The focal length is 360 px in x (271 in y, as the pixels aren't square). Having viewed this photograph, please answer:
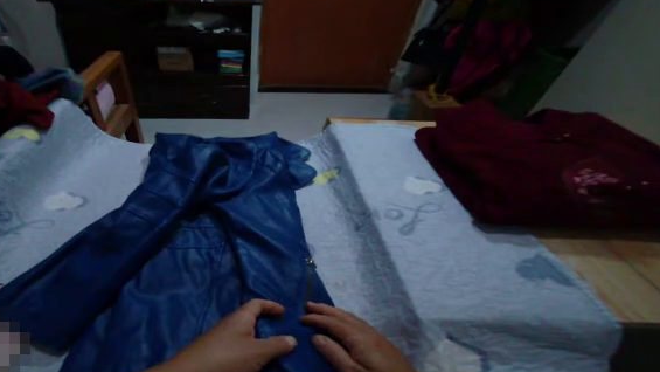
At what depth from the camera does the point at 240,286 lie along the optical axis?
1.361 feet

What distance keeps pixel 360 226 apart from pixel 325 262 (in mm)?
88

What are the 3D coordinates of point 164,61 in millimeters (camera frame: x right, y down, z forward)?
(-805, -807, 1734)

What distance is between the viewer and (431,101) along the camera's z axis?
126.2 centimetres

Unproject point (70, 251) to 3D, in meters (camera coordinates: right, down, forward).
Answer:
(-0.319, 0.105, 0.384)

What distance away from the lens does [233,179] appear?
1.928ft

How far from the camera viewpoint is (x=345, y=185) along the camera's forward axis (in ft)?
2.12

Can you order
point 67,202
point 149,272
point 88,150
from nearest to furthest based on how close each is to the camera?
point 149,272, point 67,202, point 88,150

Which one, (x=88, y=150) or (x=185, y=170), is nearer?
(x=185, y=170)

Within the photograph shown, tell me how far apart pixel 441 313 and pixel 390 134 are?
1.651ft

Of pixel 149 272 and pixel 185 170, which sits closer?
pixel 149 272

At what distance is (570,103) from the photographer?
0.98m

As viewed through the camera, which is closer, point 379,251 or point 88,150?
point 379,251

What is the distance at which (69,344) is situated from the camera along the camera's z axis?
0.30 meters

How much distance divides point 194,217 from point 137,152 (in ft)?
0.99

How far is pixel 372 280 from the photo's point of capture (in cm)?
47.0

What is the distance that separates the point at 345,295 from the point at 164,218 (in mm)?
262

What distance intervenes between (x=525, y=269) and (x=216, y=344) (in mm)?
397

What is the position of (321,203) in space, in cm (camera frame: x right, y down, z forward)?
(-1.6, 4.0, 63.6)

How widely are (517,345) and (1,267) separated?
63.2 cm

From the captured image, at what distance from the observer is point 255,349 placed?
0.898 feet

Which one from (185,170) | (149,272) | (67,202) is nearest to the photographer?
(149,272)

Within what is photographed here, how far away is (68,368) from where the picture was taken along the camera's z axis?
283 mm
